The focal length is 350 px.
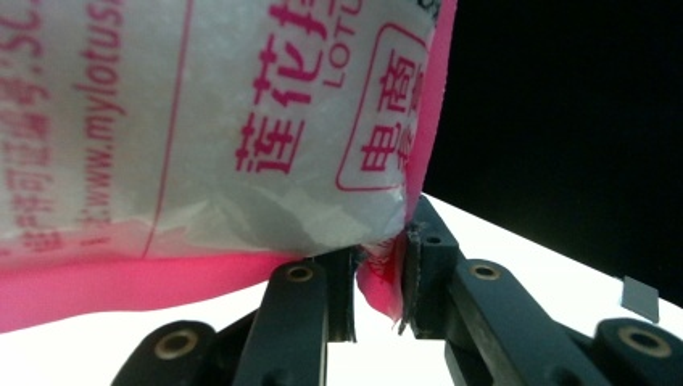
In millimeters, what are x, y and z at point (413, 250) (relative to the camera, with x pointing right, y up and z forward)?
(16, -13, 77)

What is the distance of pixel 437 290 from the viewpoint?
7.7 cm

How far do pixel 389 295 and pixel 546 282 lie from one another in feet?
0.68

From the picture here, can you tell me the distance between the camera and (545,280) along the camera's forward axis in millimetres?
247

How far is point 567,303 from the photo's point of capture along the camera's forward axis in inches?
9.06

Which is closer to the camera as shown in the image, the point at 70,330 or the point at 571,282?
the point at 70,330

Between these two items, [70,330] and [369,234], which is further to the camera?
[70,330]

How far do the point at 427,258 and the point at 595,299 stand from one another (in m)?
0.23

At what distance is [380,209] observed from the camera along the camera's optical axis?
0.07 meters

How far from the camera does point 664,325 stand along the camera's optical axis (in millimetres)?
220

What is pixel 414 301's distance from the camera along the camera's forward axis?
0.08m

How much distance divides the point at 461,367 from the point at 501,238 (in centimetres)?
24.3

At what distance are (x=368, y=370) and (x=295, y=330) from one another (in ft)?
0.42

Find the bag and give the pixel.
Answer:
[200,145]

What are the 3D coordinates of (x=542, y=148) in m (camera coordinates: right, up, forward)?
(0.221, 0.049, 0.384)

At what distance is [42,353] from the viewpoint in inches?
5.83

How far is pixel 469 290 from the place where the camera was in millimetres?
66

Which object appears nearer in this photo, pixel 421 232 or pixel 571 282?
pixel 421 232
